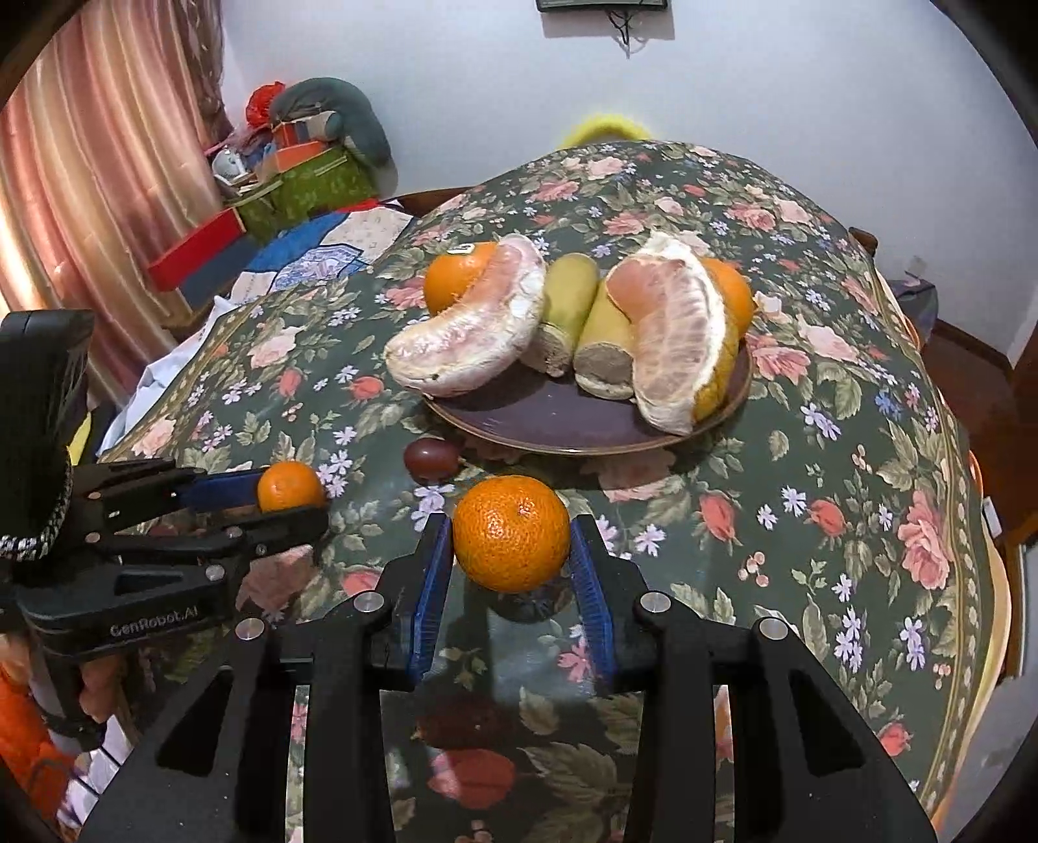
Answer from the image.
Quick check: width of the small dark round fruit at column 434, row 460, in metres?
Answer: About 0.027 metres across.
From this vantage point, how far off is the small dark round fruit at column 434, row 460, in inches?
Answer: I'd say 7.2 inches.
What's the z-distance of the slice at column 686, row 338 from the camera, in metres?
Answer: It's 0.150 metres away.
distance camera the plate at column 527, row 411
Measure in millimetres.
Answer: It's about 197 millimetres away.
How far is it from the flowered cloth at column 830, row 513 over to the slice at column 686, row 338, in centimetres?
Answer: Best guess: 11.0 centimetres.
